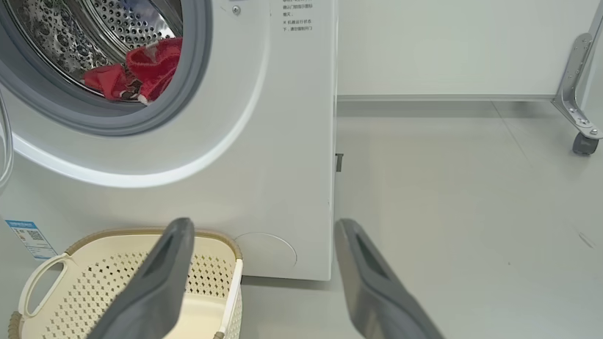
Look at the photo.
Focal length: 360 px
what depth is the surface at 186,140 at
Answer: 44.3 centimeters.
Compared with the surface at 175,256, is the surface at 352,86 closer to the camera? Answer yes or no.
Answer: No.
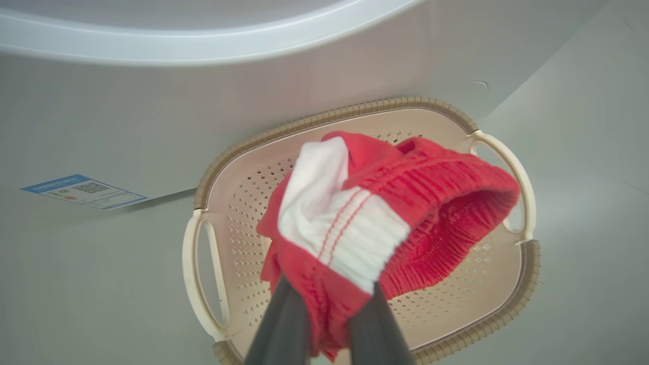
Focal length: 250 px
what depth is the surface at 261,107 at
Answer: 20.4 centimeters.
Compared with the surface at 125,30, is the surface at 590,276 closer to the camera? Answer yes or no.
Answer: No.
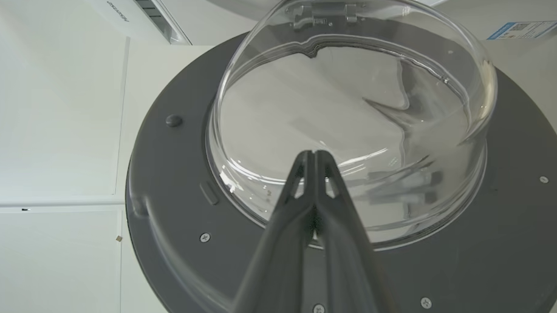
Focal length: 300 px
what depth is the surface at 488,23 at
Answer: 39.5 centimeters.
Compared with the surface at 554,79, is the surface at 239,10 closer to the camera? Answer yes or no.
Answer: Yes.
